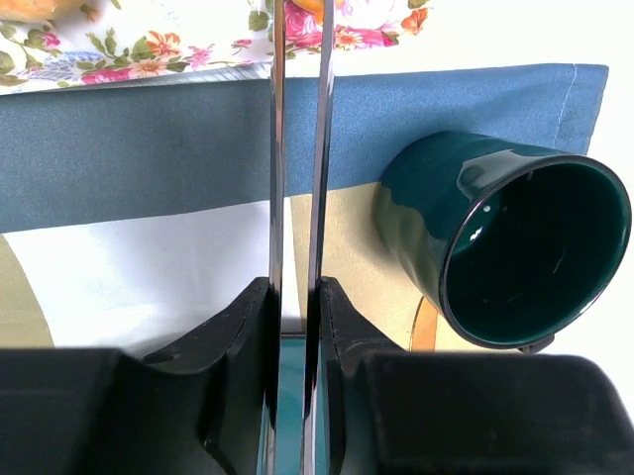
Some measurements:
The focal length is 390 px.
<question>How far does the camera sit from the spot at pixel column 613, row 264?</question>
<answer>17 centimeters.</answer>
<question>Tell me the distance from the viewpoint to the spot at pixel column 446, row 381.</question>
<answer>3 centimeters.</answer>
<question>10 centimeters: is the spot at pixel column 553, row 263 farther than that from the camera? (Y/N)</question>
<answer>Y.</answer>
